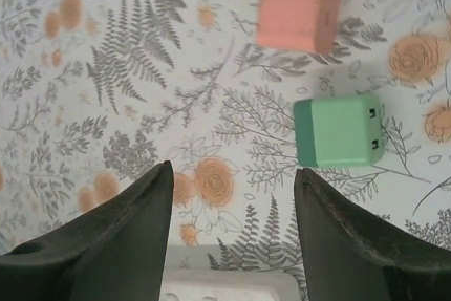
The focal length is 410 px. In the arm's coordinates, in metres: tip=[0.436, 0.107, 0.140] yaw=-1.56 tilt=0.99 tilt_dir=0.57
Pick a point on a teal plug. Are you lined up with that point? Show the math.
Teal plug: at (337, 129)
Where the gripper would land, going straight down: (351, 145)
Gap right in the image ≈ -0.009 m
Gap up in the image ≈ 0.009 m
Image right, in the arm's axes = (cos(yaw), sin(yaw)) = (cos(-1.56), sin(-1.56)) = (0.011, -1.000)
Image up, in the arm's axes = (-sin(yaw), cos(yaw)) = (1.000, 0.011)
Move = gap right * image right + gap up * image up = -0.009 * (0.011, -1.000) + 0.009 * (1.000, 0.011) = (0.009, 0.009) m
New position = tip + move = (0.436, 0.107) + (0.009, 0.009) = (0.445, 0.116) m
Length of the move = sqrt(0.009^2 + 0.009^2) = 0.013 m
Lined up (within 0.02 m)? 0.013 < 0.02, so yes
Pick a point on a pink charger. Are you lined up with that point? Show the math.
Pink charger: at (297, 11)
Where the gripper would land, going straight down: (351, 145)
Gap right in the image ≈ -0.035 m
Gap up in the image ≈ 0.077 m
Image right, in the arm's axes = (cos(yaw), sin(yaw)) = (cos(-1.56), sin(-1.56)) = (0.011, -1.000)
Image up, in the arm's axes = (-sin(yaw), cos(yaw)) = (1.000, 0.011)
Move = gap right * image right + gap up * image up = -0.035 * (0.011, -1.000) + 0.077 * (1.000, 0.011) = (0.077, 0.036) m
New position = tip + move = (0.436, 0.107) + (0.077, 0.036) = (0.513, 0.143) m
Length of the move = sqrt(0.077^2 + 0.036^2) = 0.085 m
Lined up (within 0.02 m)? 0.085 >= 0.02, so no
